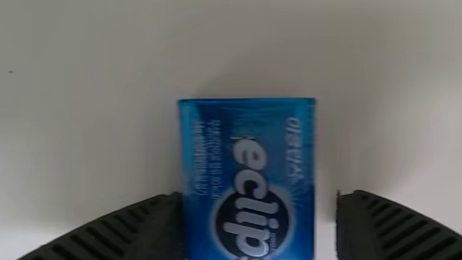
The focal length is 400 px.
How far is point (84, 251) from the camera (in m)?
0.085
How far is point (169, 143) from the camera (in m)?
0.125
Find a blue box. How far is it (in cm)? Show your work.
Pixel: (249, 148)
Opposite edges: (184, 226), (313, 224)
Apparent size = √((313 - 184)² + (226 - 224)²) = 129 px
Actual size ≈ 3.4 cm
Depth = focal length · actual size / apparent size = 400 · 3.4 / 129 = 10.5 cm
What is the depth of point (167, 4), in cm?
11.7
